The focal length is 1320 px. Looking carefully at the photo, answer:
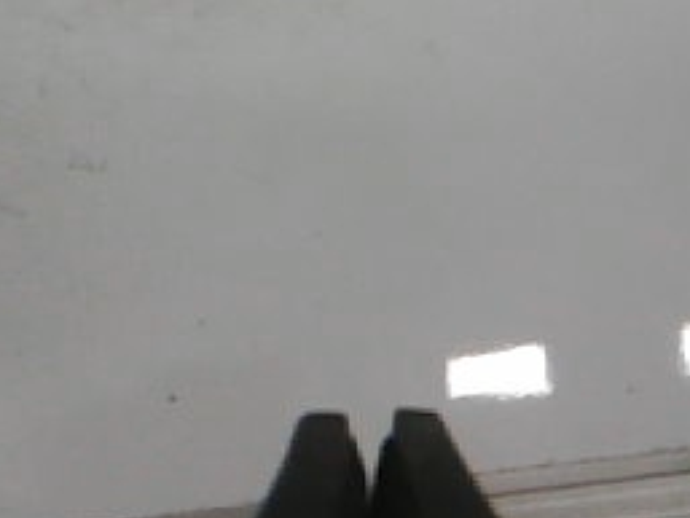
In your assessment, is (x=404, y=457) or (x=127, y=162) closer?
(x=404, y=457)

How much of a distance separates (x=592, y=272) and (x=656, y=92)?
1.06 inches

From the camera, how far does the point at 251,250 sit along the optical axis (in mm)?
187

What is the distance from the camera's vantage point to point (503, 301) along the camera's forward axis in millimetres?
185

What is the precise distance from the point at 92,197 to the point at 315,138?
0.033m

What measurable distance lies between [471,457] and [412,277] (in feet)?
0.084

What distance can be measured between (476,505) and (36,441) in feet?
0.343

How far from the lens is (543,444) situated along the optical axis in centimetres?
18.5

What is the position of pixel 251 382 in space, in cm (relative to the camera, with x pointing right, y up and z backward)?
(-1.3, -1.7, -18.6)

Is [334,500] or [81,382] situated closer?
[334,500]

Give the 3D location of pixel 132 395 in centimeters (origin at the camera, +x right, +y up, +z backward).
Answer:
(-2.9, -1.9, -18.7)

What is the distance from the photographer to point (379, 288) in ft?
0.610

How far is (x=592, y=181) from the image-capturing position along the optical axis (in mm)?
185

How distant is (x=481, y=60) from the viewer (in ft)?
0.611

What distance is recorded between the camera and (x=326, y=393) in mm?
186

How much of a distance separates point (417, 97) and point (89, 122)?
0.047 meters

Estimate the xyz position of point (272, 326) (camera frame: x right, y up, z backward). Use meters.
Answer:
(-0.010, -0.009, -0.187)

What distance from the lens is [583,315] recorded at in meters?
0.185

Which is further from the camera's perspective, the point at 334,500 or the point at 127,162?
the point at 127,162

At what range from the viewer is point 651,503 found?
18.2 centimetres
